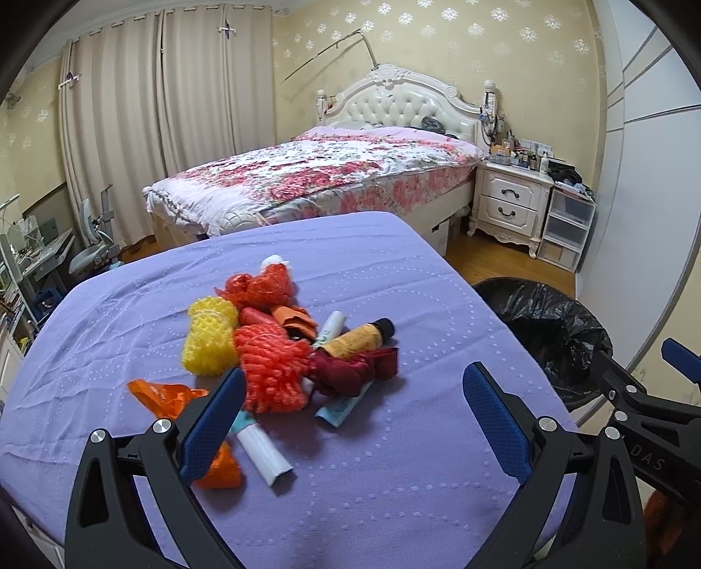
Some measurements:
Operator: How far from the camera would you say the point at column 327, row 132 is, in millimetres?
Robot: Somewhere near 2181 millimetres.
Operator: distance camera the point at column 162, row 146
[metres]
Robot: About 1.919 metres from the camera.
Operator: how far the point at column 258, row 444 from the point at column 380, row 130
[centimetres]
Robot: That's roughly 222.3 centimetres.
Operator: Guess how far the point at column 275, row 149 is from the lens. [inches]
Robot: That's 69.3 inches.
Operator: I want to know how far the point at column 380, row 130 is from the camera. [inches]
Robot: Roughly 74.6 inches.
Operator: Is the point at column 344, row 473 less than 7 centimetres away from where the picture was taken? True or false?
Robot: False
